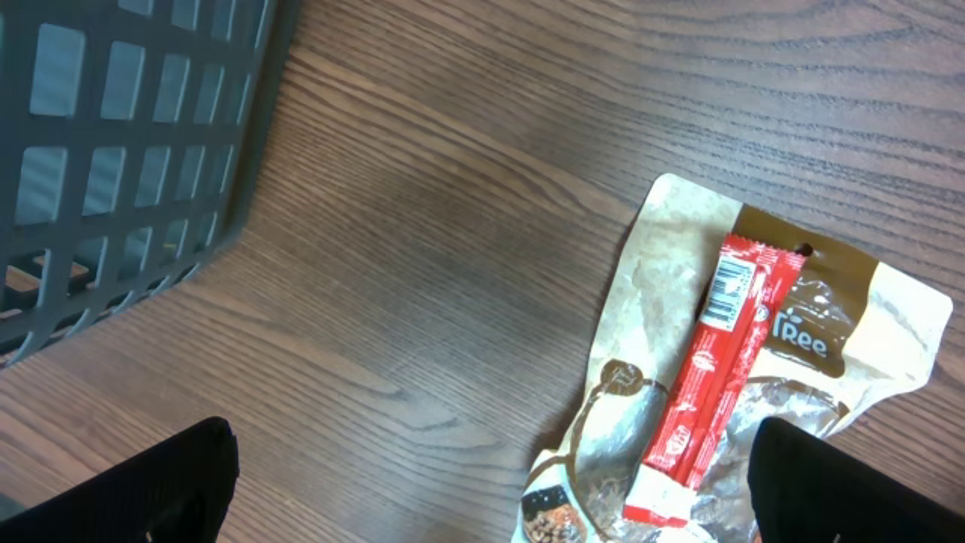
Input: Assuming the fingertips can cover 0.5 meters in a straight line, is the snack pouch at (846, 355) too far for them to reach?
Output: No
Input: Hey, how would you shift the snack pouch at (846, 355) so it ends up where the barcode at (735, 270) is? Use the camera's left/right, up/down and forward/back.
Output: 0.06 meters left / 0.04 meters up / 0.01 meters back
